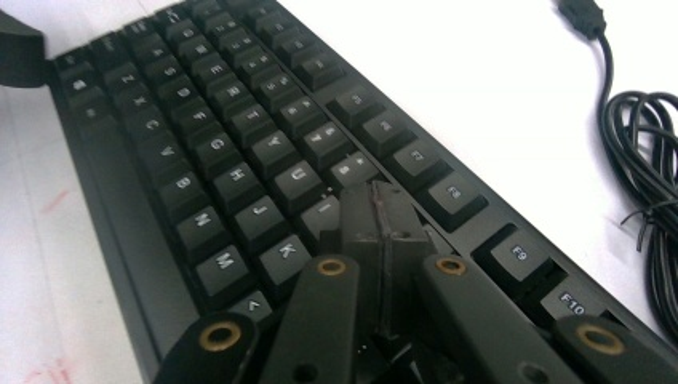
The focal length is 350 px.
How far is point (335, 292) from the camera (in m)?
0.063
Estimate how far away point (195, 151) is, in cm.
14.0
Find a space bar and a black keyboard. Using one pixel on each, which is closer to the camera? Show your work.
Space bar: at (163, 296), depth ≈ 11.2 cm
Black keyboard: at (227, 124), depth ≈ 14.9 cm
Compare the depths: 11.2 < 14.9
Answer: space bar
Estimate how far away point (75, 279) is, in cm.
13.5
